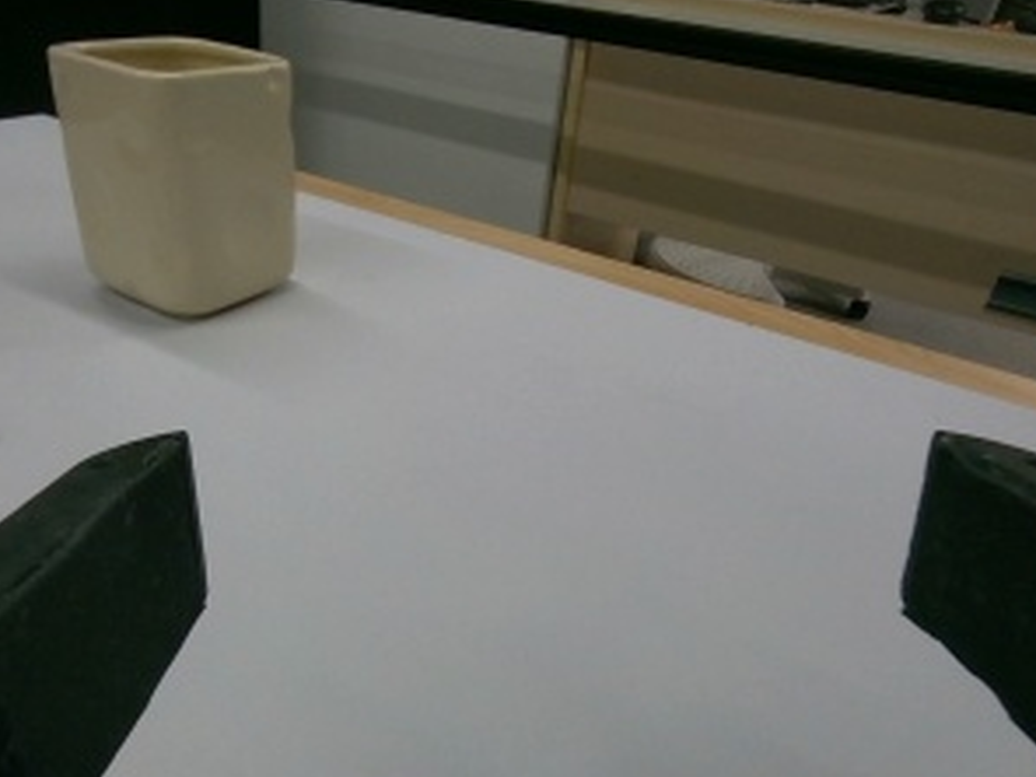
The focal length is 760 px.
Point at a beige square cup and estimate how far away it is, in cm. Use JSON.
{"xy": [173, 103], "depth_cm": 29.2}
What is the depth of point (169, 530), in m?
0.081
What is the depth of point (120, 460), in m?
0.081
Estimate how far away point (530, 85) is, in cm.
147.0
